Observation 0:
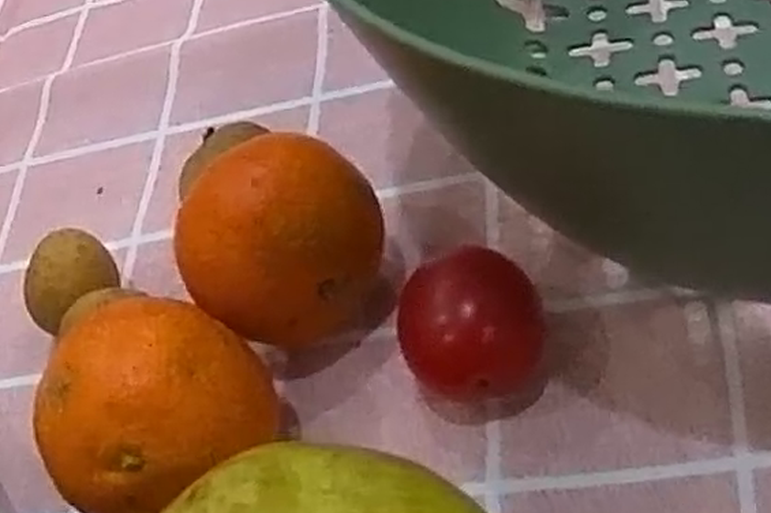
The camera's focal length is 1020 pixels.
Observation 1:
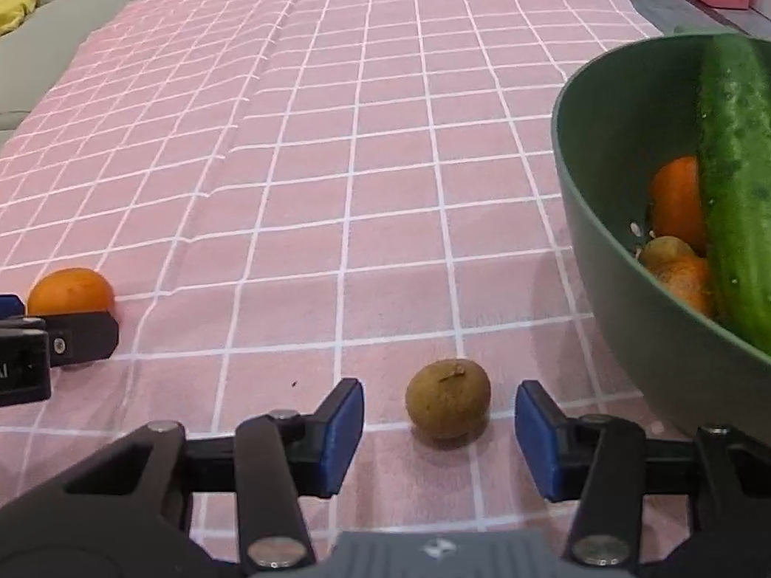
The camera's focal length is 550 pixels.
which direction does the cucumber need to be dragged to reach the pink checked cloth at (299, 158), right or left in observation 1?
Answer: left
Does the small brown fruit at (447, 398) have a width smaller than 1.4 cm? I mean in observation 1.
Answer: no
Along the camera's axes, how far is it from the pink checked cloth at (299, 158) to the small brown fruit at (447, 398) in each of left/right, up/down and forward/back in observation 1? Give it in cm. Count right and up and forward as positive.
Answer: (+9, -10, -14)
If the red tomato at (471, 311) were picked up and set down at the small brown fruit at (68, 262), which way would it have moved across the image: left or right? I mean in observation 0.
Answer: left
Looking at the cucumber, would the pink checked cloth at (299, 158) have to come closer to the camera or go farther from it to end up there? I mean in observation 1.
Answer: closer
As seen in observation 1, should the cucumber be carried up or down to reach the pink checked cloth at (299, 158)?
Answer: up
